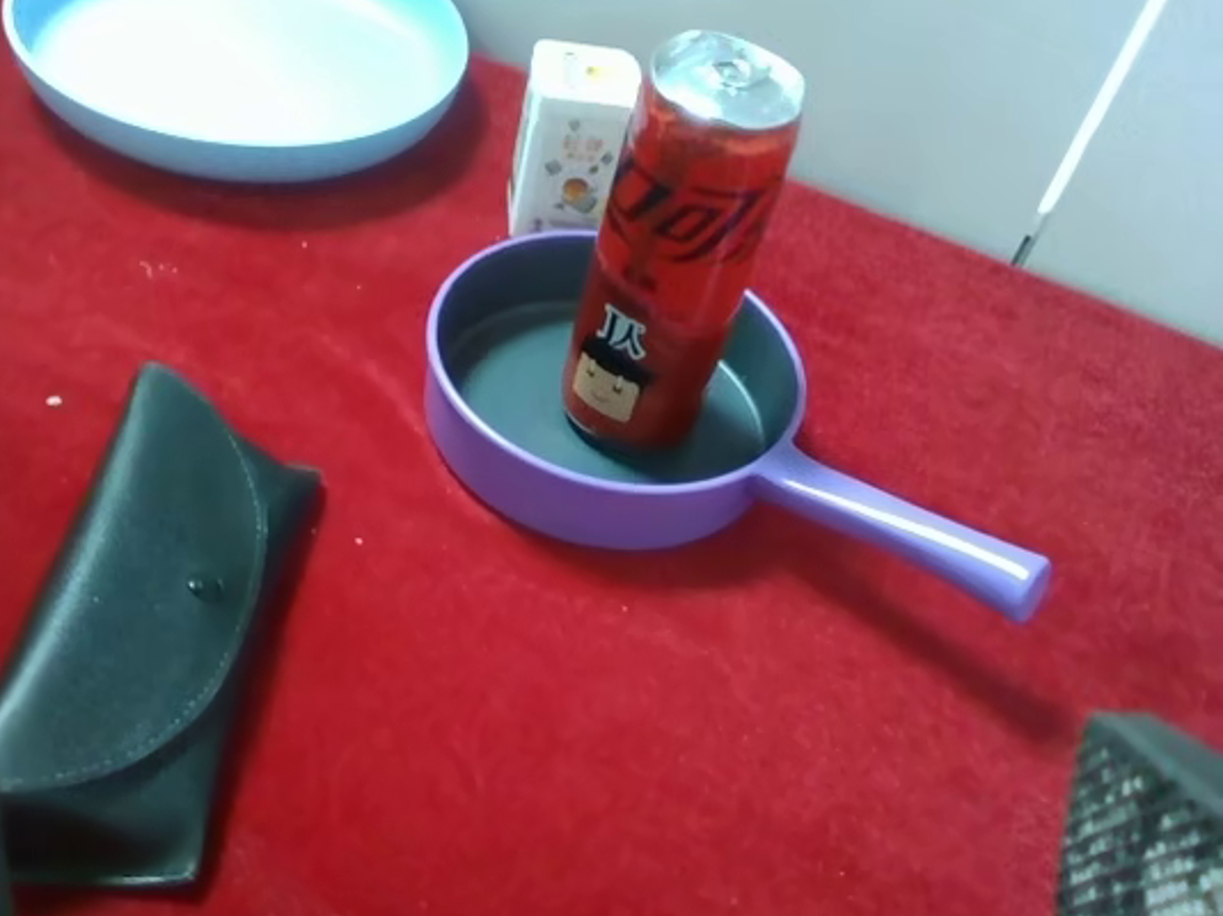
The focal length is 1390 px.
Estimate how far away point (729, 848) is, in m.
0.429
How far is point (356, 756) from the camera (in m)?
0.430
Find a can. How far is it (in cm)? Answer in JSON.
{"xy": [679, 243], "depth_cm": 45.2}
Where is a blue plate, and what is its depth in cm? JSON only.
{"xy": [232, 49], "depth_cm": 68.3}
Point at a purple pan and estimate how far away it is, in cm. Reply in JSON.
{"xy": [617, 504], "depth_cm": 48.0}
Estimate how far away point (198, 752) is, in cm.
40.2
